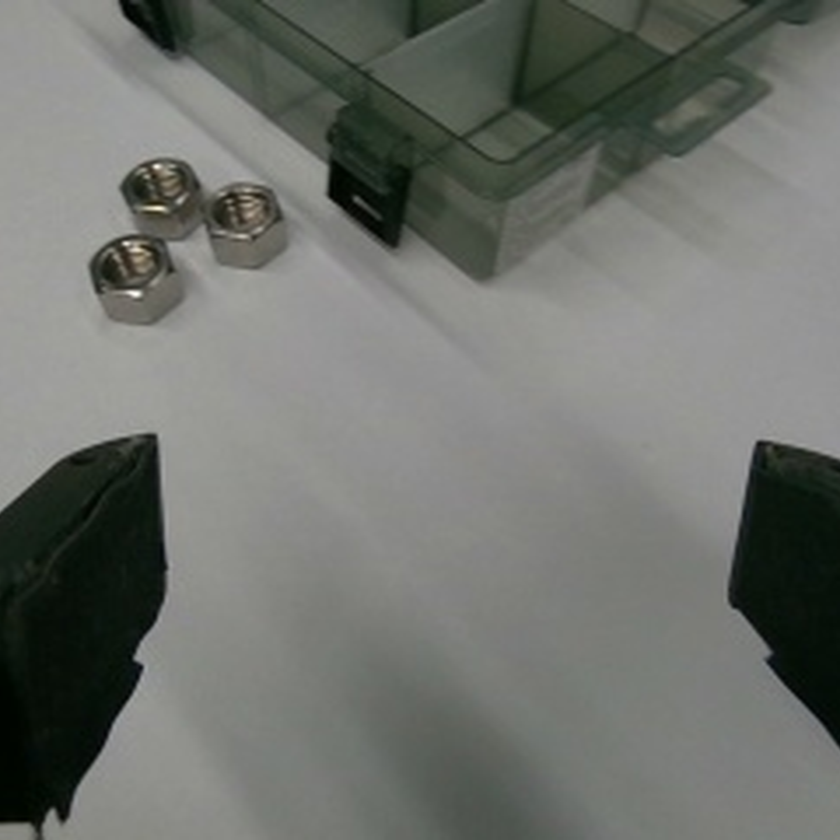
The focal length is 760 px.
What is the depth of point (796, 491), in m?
0.083
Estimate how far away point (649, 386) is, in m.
0.185
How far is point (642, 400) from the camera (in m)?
0.183
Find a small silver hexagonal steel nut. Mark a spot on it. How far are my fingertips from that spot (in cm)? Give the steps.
Where the fingertips would meet: pixel (433, 464), depth ≈ 11.2 cm
Small silver hexagonal steel nut: pixel (134, 274), depth ≈ 20.6 cm
Forward = object depth - fingertip depth = 20.6 - 11.2 = 9.4 cm
Right of the fingertips ≈ -7.4 cm
Down from the fingertips ≈ -4.6 cm
Straight-line distance = √(forward² + right² + down²) = √(9.4² + (-7.4)² + (-4.6)²) = 12.8 cm
